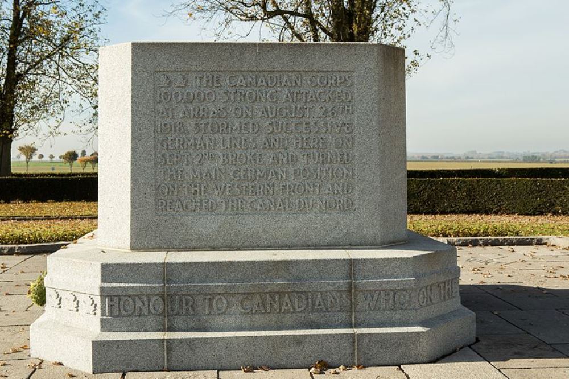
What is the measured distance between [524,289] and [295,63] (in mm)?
4660

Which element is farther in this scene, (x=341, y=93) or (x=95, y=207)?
(x=95, y=207)

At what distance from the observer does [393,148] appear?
17.2 ft

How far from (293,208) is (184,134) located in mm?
1173

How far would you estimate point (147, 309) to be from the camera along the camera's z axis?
15.0 ft

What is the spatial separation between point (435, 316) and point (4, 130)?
23035 millimetres

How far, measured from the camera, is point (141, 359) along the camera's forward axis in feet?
14.7

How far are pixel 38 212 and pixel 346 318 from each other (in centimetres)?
1568

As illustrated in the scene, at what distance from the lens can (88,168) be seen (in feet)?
241

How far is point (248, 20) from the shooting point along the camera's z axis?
64.3 feet

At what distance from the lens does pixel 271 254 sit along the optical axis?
485 centimetres

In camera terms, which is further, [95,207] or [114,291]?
[95,207]

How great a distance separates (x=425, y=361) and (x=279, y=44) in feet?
9.81

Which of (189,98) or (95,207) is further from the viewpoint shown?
(95,207)

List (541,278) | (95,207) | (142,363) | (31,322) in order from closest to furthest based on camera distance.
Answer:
(142,363) < (31,322) < (541,278) < (95,207)

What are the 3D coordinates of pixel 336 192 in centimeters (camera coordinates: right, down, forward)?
(47, 3, 514)

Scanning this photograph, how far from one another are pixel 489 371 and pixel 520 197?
47.1 ft

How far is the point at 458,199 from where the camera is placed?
703 inches

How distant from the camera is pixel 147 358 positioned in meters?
4.49

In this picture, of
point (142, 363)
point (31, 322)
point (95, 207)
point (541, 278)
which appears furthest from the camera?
point (95, 207)

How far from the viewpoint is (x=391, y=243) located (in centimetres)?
527

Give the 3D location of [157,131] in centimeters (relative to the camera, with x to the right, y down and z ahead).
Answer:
(-112, -51, 502)

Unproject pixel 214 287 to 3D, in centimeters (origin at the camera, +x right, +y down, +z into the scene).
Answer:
(-57, 79, 461)
